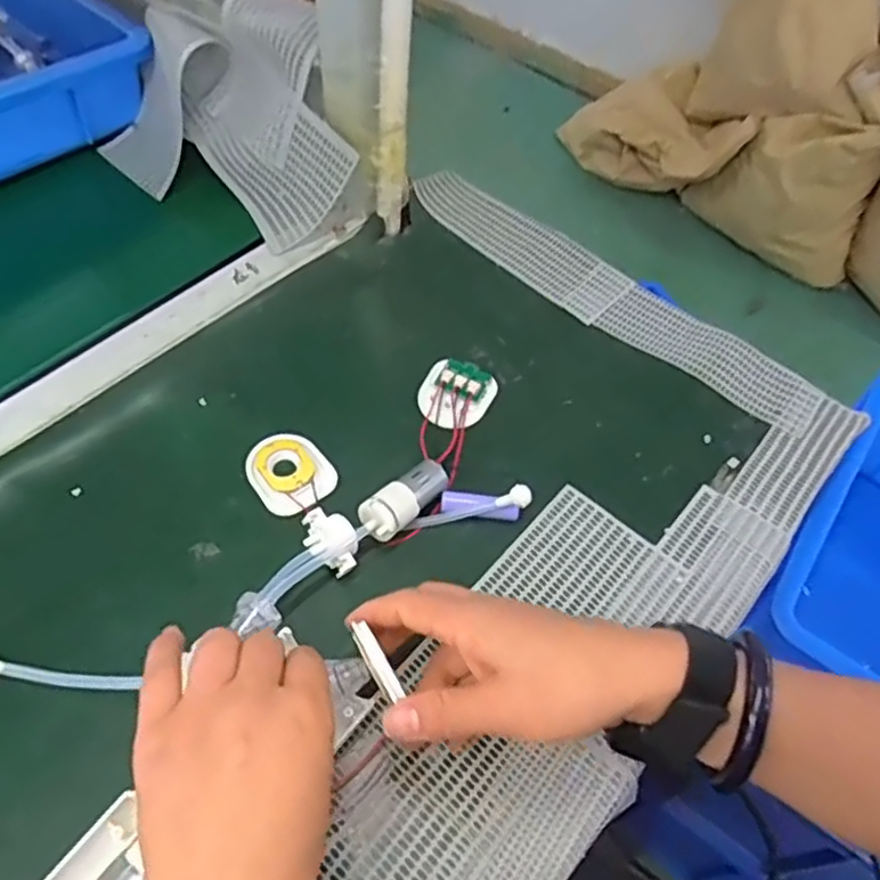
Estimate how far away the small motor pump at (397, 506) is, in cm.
45.6
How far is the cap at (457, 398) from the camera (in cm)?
52.3
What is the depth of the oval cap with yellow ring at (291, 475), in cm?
47.7
